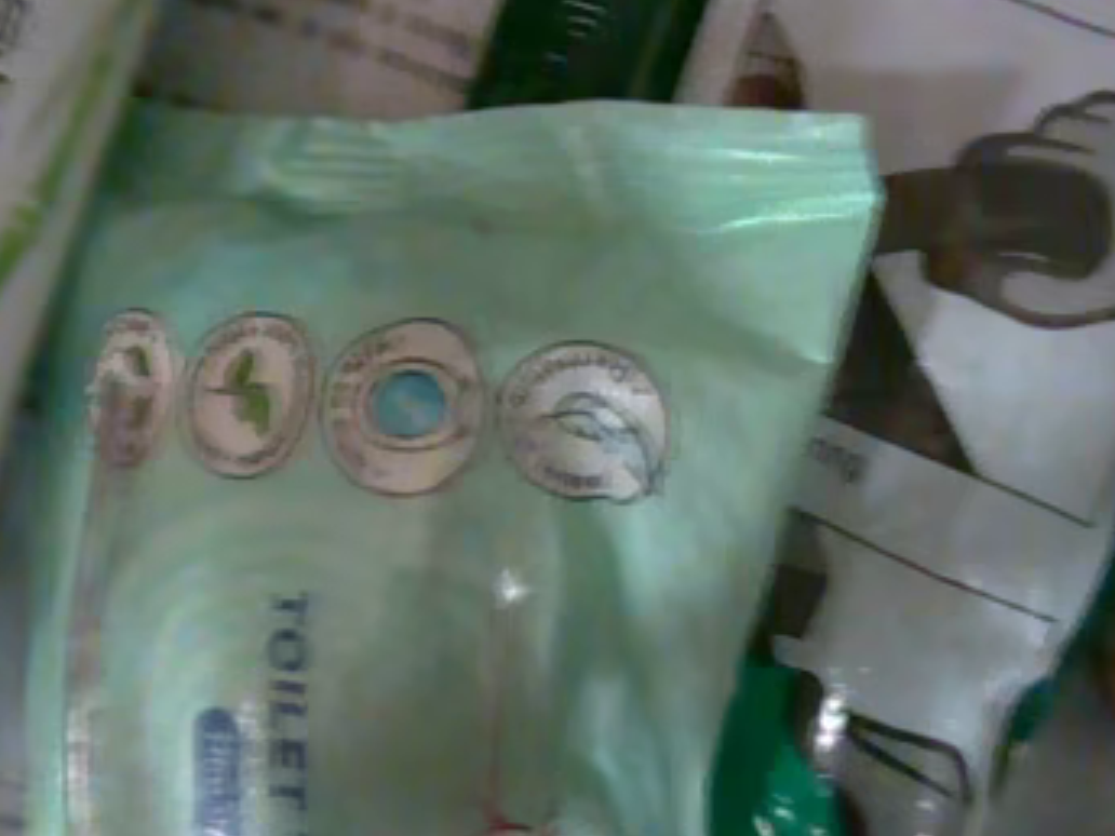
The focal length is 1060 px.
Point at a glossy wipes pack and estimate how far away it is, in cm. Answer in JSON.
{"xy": [448, 338], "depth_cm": 8.4}
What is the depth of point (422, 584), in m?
0.08
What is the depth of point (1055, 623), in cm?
9.6
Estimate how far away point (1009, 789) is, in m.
0.12
